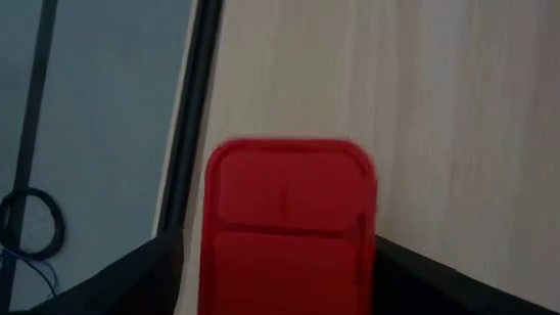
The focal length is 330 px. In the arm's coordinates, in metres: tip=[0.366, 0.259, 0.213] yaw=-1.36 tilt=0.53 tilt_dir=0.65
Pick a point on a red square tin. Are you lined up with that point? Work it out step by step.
Red square tin: at (287, 254)
Going straight down, the gripper lands at: (270, 244)
Gap right in the picture ≈ 0.009 m
Gap up in the picture ≈ -0.002 m
Picture right, in the arm's axes = (cos(yaw), sin(yaw)) = (cos(-1.36), sin(-1.36)) = (0.209, -0.978)
Picture up, in the arm's axes = (-sin(yaw), cos(yaw)) = (0.978, 0.209)
Move = gap right * picture right + gap up * picture up = 0.009 * (0.209, -0.978) + (-0.002) * (0.978, 0.209) = (0.000, -0.009) m
Target = tip + move = (0.366, 0.259) + (0.000, -0.009) = (0.366, 0.250) m
Distance to move = sqrt(0.000^2 + (-0.009)^2) = 0.009 m
Lined up (within 0.02 m)? 0.009 < 0.02, so yes
